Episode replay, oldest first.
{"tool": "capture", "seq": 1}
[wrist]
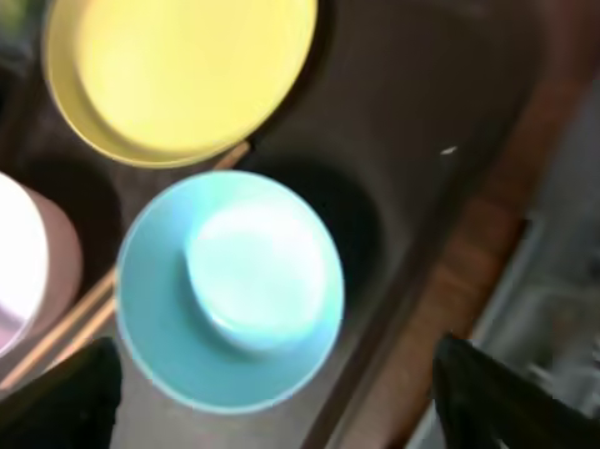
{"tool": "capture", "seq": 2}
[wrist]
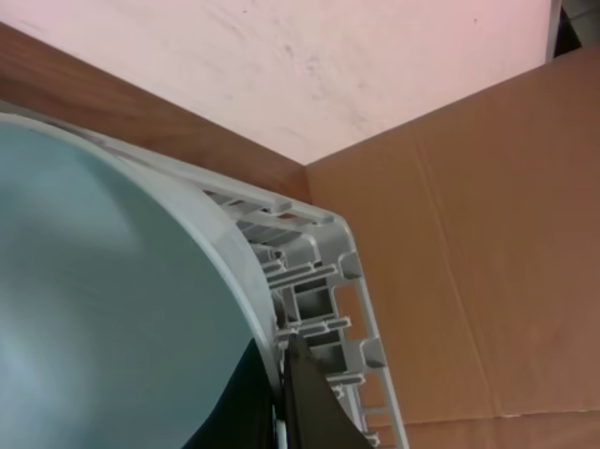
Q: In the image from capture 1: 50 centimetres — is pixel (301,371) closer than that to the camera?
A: Yes.
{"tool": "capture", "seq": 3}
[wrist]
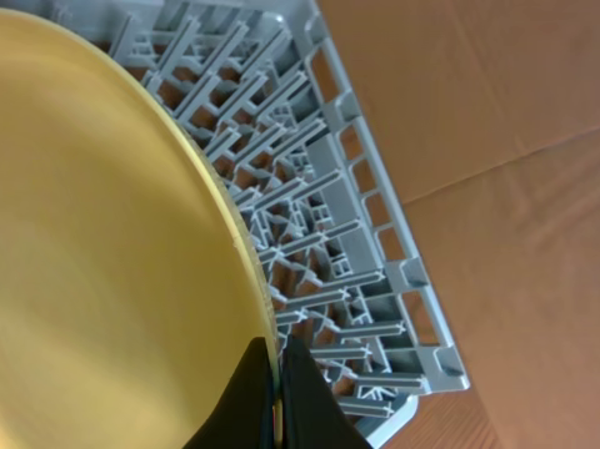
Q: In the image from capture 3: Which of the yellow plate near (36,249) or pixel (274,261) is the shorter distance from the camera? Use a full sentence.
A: From the camera's viewpoint, the closer of the yellow plate near (36,249) and pixel (274,261) is the yellow plate near (36,249).
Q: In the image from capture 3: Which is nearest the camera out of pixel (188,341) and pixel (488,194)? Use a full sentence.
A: Of pixel (188,341) and pixel (488,194), nearest the camera position is pixel (188,341).
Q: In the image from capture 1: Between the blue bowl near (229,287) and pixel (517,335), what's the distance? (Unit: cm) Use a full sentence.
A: Between the blue bowl near (229,287) and pixel (517,335), the distance is 15.2 centimetres.
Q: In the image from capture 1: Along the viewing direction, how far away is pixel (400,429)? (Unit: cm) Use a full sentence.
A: The depth at pixel (400,429) is 22.6 centimetres.
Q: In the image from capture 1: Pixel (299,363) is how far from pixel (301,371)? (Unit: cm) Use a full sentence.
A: The real-world distance between pixel (301,371) and pixel (299,363) is approximately 0.9 centimetres.
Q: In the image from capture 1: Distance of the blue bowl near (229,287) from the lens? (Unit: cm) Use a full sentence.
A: The distance between the lens and the blue bowl near (229,287) is 24.6 centimetres.
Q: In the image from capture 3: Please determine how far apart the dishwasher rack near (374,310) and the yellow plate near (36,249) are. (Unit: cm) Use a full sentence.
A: The straight-line distance between the dishwasher rack near (374,310) and the yellow plate near (36,249) is 39.2 centimetres.
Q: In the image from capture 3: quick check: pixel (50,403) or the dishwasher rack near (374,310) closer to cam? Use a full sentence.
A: When pixel (50,403) and the dishwasher rack near (374,310) are compared by distance to the camera, the closer is pixel (50,403).
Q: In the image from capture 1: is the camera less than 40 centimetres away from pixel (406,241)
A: Yes.
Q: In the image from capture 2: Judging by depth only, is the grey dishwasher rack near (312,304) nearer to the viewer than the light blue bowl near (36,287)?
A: No.
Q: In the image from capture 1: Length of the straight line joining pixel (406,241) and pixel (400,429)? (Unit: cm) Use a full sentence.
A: The segment joining pixel (406,241) and pixel (400,429) has a length of 10.4 centimetres.
